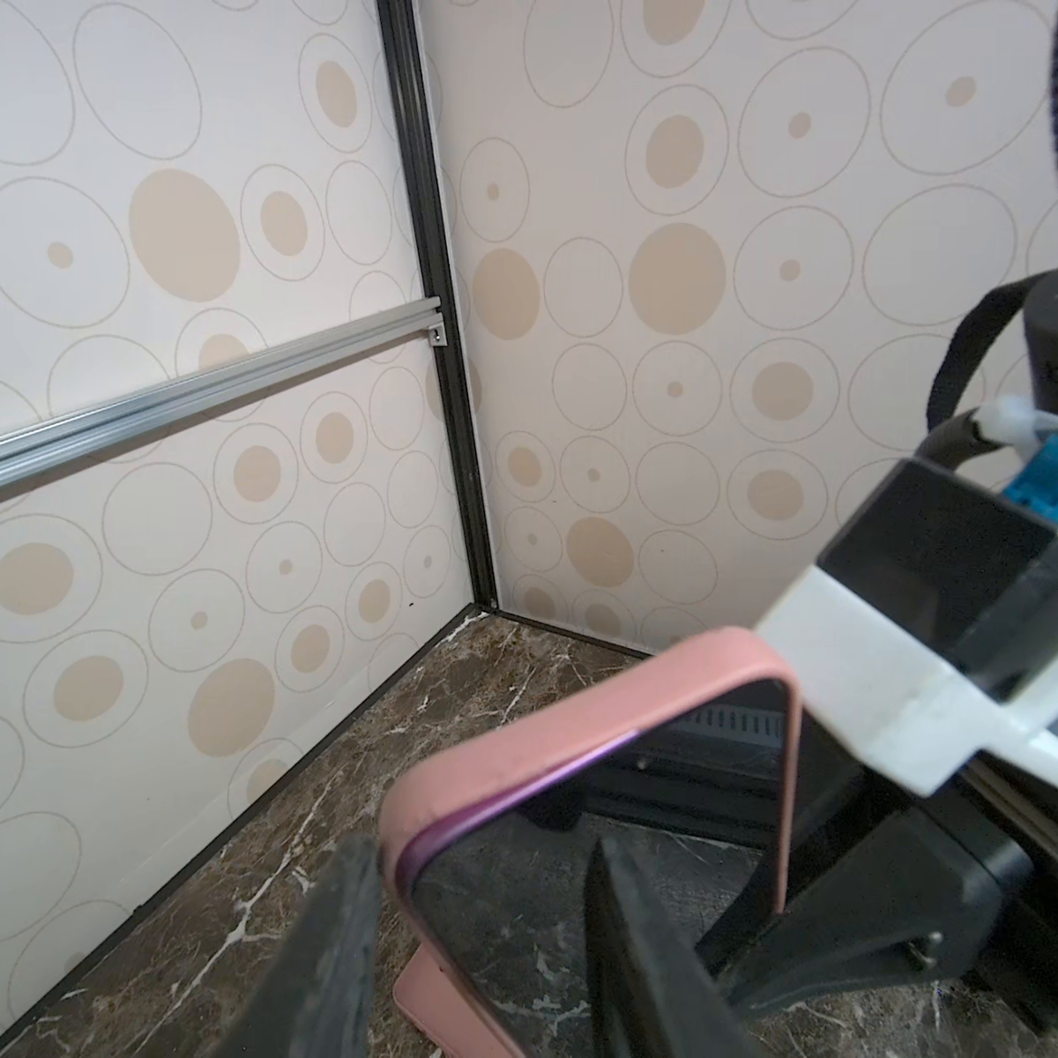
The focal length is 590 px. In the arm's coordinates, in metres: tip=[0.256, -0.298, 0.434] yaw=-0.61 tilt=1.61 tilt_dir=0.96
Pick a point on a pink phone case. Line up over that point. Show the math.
Pink phone case: pixel (490, 773)
Going straight down, the gripper lands at: (474, 871)
Gap right in the image ≈ 0.006 m
Gap up in the image ≈ 0.000 m
Image right, in the arm's axes = (cos(yaw), sin(yaw)) = (cos(-0.61), sin(-0.61)) = (0.820, -0.573)
Image up, in the arm's axes = (-sin(yaw), cos(yaw)) = (0.573, 0.820)
Move = gap right × image right + gap up × image up = 0.006 × (0.820, -0.573) + 0.000 × (0.573, 0.820) = (0.005, -0.003) m
New position = tip + move = (0.256, -0.298) + (0.005, -0.003) = (0.261, -0.301) m
Length of the move = √(0.005² + (-0.003)²) = 0.006 m
Lined up before moving (within 0.02 m)? 0.006 < 0.02, so yes
